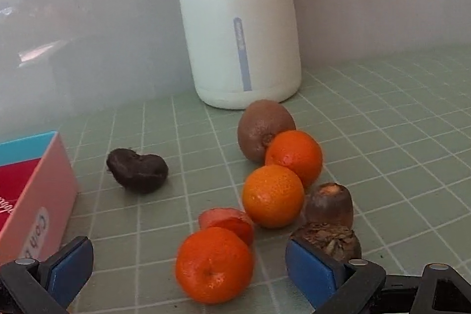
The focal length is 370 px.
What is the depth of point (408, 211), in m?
0.21
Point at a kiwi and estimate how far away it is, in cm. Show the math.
Position in the image: (263, 119)
Endpoints: (241, 149), (282, 106)
Size in the image = sqrt((282 - 241)^2 + (149 - 106)^2) = 59 px
Physical size: about 4.7 cm
Distance from the camera = focal length * physical size / size in the image = 370 * 4.7 / 59 = 29.5 cm
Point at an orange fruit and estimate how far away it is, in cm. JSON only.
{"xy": [214, 268], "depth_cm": 16.7}
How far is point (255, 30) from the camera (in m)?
0.35
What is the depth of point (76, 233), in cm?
25.6
